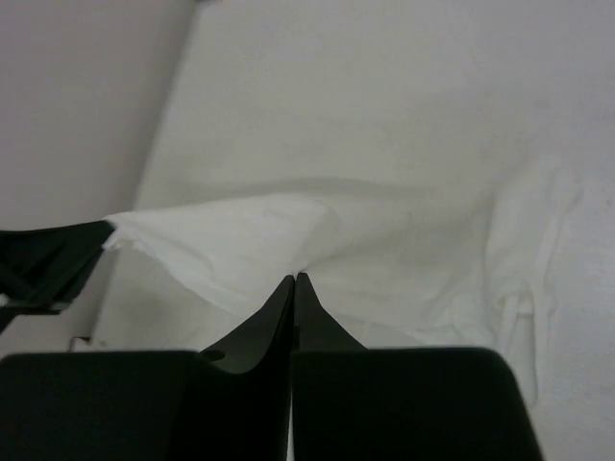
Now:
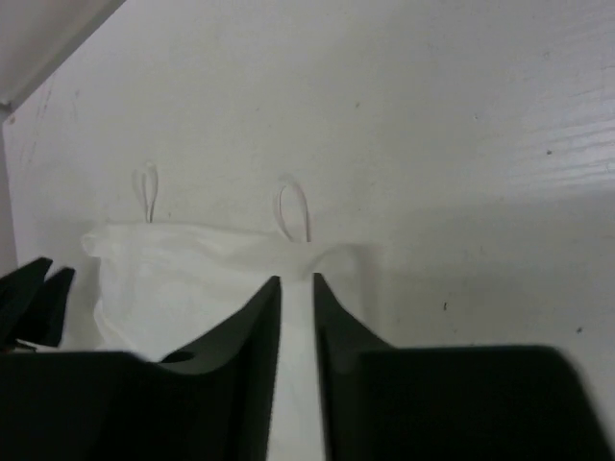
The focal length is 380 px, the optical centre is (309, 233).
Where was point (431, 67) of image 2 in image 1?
out of view
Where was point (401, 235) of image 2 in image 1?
[599, 65]
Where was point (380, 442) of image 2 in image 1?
on the gripper
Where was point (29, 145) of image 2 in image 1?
[235, 28]
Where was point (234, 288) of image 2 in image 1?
[435, 109]
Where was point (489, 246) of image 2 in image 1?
out of view
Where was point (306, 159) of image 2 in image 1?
[533, 27]
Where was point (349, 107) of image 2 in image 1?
out of view
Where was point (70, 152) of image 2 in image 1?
[287, 31]
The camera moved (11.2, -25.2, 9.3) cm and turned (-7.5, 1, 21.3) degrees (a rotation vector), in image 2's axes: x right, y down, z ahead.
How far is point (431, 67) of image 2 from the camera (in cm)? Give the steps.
Match in image 1: out of view, so can't triangulate
Estimated depth ≈ 17.4 cm
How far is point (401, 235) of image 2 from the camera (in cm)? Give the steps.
Match in image 1: (599, 65)
Lens distortion: small
With the camera's turn undone = (599, 65) rotated by (7.5, -1, -21.3) degrees = (518, -99)
Disparity in y = -99 − 235 = -334 px
Pixels from centre = -99 − 233 = -332 px
Depth = (focal length × move down − pixels from centre × move ahead) / disparity = (380 × (-25.2) − (-332) × 9.3) / (-334) = (-9576 − (-3087.6)) / (-334) = -6488.4 / (-334) = 19.4 cm
